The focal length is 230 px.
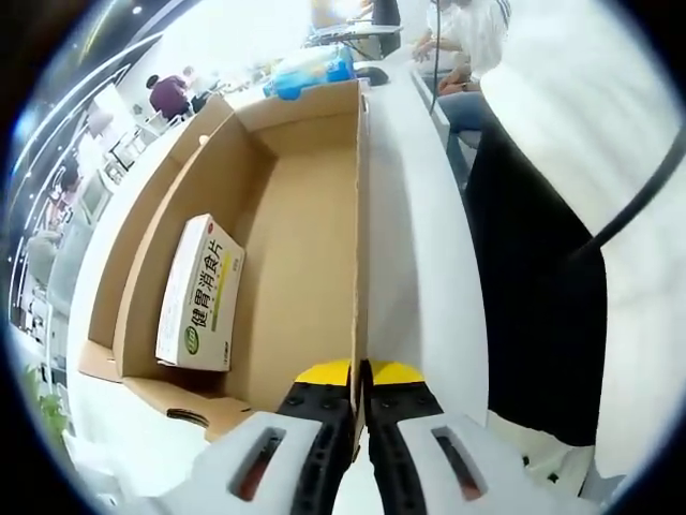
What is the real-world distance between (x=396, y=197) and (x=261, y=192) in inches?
6.13

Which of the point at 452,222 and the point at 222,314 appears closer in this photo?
the point at 222,314

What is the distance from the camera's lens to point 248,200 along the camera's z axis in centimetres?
24.3

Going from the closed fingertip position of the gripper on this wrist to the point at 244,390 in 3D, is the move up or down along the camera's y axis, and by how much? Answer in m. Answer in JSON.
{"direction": "down", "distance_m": 0.054}

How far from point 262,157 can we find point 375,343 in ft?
0.867

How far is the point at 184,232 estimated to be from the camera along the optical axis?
14.7cm

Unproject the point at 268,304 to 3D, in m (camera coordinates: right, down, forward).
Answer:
(-0.072, 0.036, 0.181)

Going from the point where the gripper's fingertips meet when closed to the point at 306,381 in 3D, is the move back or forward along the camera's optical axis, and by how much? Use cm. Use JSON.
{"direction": "back", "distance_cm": 4.3}

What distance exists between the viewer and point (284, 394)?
0.145 m

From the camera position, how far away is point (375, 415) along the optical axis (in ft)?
0.201

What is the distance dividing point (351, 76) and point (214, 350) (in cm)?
29.8

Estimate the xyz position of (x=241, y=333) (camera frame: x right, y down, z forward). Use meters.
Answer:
(-0.097, 0.061, 0.172)

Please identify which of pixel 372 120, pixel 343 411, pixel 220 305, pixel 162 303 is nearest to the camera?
pixel 343 411

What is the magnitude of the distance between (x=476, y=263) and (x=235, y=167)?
0.871ft

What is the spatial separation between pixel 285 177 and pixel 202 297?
17.0 centimetres

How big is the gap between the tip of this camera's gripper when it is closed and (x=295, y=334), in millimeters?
60

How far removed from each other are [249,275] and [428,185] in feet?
0.651

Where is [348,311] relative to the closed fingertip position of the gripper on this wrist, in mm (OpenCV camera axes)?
(-1, -13, 43)

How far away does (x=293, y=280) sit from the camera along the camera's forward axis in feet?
0.613

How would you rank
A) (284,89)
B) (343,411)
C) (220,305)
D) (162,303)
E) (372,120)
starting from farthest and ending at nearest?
(372,120)
(284,89)
(220,305)
(162,303)
(343,411)

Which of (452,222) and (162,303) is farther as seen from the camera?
(452,222)

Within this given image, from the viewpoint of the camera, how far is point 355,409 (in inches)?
2.90

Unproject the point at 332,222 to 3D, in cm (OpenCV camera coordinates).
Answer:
(-1.9, -3.6, 20.7)

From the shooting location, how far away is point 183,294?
12.3 cm

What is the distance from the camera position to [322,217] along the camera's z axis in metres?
0.212

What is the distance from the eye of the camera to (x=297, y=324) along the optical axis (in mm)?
169
